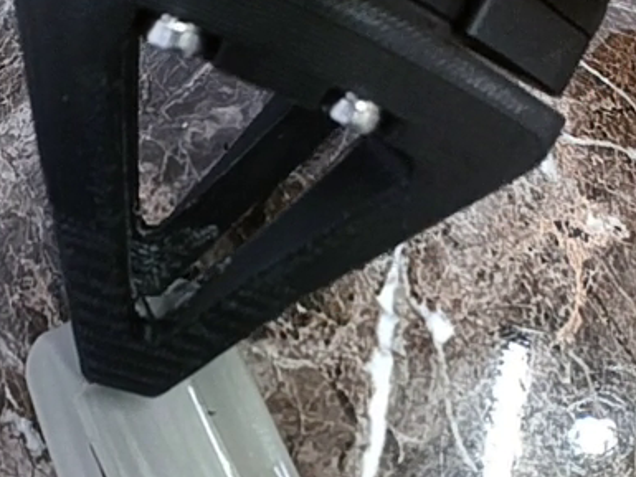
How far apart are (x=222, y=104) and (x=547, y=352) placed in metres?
0.119

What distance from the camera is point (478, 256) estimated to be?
0.152m

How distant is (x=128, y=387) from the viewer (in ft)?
0.295

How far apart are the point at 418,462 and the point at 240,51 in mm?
108

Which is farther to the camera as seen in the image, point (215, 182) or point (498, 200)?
point (498, 200)

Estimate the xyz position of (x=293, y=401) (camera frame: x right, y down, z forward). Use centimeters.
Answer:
(-0.6, 3.9, 13.2)

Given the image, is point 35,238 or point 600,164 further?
point 600,164

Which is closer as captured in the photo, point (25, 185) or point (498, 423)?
point (498, 423)

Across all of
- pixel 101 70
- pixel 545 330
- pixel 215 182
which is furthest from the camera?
pixel 545 330

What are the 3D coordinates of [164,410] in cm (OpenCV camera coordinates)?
(-3.0, 3.4, 10.5)

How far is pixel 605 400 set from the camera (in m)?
0.135

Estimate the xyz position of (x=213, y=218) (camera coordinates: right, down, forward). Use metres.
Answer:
(-0.023, -0.004, 0.125)

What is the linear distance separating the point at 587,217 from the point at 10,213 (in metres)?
0.173

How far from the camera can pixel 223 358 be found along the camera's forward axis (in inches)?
4.66

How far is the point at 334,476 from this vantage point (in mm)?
125

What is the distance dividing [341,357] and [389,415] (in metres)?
0.019

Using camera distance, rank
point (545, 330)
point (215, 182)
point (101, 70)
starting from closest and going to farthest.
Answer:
1. point (101, 70)
2. point (215, 182)
3. point (545, 330)

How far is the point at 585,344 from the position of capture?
142 millimetres

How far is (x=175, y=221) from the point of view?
0.403 feet

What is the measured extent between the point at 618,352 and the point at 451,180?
0.365 feet

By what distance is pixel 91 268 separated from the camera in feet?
0.229

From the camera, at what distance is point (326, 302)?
0.144 metres

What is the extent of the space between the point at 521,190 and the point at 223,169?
9.1 centimetres
